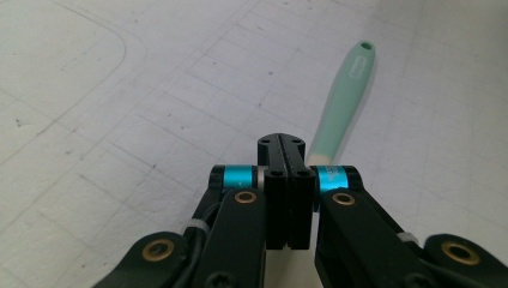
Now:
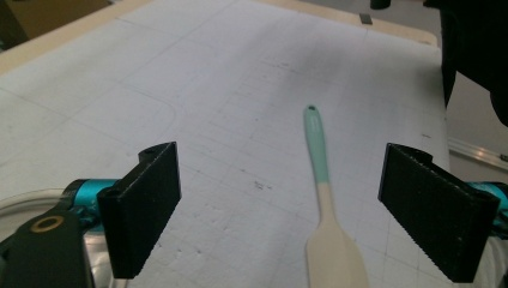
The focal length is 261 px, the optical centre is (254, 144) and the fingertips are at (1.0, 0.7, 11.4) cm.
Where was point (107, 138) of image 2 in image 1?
out of view
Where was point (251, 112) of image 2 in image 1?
[261, 58]
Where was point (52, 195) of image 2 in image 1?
out of view
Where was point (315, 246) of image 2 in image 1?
out of view
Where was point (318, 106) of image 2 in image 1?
[375, 44]
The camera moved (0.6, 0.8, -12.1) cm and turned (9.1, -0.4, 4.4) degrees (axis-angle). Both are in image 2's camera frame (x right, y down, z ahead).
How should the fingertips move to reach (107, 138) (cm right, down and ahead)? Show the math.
In image 1: out of view, so can't triangulate
Depth ≈ 25.7 cm
Right of the camera ≈ -14.6 cm
Down from the camera ≈ -0.5 cm
Offset = (right, down, depth) - fingertips = (-14.6, -0.5, 25.7) - (1.0, 0.7, 11.4) = (-15.6, -1.2, 14.3) cm
Is that point where the fingertips would close? no
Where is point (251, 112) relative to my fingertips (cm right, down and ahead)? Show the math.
In image 1: (261, 58)
Lens distortion: small
Corrected for the turn = (261, 58) rotated by (-9.1, 0.4, -4.4) degrees = (258, 102)
Parallax in y = 102 - 112 = -10 px
Pixels from centre = 102 - 144 = -42 px
Depth = (focal length * move down - pixels from centre * move ahead) / parallax = (261 * 0.8 - (-42) * (-12.1)) / (-10) = (208.8 - 508.2) / (-10) = -299.4 / (-10) = 29.9 cm
Right of the camera = (x - centre x) * depth / focal length = (251 - 254) * 29.9 / 261 = -0.3 cm
Down from the camera = (y - centre y) * depth / focal length = (112 - 144) * 29.9 / 261 = -3.7 cm
Offset = (right, down, depth) - fingertips = (-0.3, -3.7, 29.9) - (1.0, 0.7, 11.4) = (-1.3, -4.4, 18.5) cm
Is that point where the fingertips would close? no
